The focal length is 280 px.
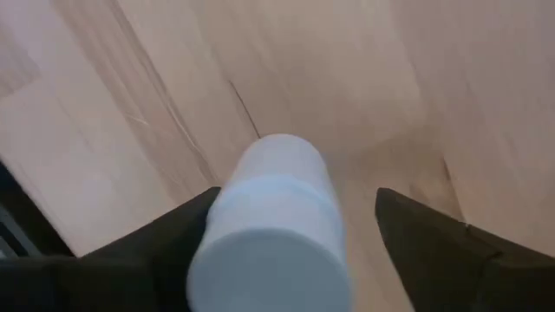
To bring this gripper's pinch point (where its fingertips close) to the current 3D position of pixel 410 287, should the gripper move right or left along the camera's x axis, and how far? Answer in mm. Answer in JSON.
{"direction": "right", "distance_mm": 32}

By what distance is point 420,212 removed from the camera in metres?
0.081

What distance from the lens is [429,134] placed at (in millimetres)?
117

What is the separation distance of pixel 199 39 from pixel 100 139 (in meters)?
0.065

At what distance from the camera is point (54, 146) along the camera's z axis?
12.9cm

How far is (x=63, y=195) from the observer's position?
0.449 feet

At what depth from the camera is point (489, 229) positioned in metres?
0.128

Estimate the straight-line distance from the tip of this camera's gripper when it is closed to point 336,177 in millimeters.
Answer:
24

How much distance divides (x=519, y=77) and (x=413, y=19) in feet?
0.158

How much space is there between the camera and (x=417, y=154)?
0.120 m

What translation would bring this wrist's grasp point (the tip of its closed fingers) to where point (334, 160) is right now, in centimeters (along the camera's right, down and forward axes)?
(1.5, -1.6, 1.4)

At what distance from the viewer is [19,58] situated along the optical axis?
11.8 cm

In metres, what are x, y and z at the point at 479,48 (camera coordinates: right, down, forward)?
(0.077, -0.041, 0.106)

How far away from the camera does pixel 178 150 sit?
126 mm

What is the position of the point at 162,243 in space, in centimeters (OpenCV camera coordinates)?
(-2.6, 2.0, 6.3)

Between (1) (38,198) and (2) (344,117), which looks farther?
(1) (38,198)

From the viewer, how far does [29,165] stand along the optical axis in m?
0.133

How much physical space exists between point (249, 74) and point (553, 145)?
0.423 ft

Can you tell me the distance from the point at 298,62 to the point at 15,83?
0.123m

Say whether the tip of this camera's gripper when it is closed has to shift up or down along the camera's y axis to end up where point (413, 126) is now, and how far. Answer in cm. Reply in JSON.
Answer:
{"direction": "up", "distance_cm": 3.1}

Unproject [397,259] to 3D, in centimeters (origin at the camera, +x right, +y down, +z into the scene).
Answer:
(4.1, 3.5, 9.3)

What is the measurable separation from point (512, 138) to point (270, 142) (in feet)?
0.329

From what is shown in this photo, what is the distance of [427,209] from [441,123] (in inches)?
2.02

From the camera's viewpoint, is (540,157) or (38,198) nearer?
(540,157)

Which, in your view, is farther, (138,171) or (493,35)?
(138,171)
